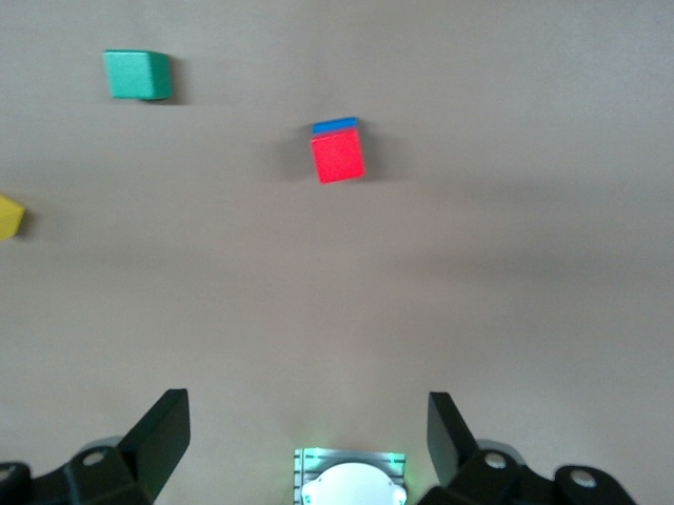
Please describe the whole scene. A gripper camera looks down on a plain grey surface holding a few coloured blocks. A teal block and a partly visible yellow one are towards the left, and a red block sits on a blue one nearer the middle. The two black gripper fingers and a white, green-lit part show along the bottom edge.
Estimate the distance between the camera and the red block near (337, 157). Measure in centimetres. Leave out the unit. 42.8
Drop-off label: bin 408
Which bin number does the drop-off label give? The label gives bin 408.
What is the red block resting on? A blue block
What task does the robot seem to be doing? Stacking coloured blocks
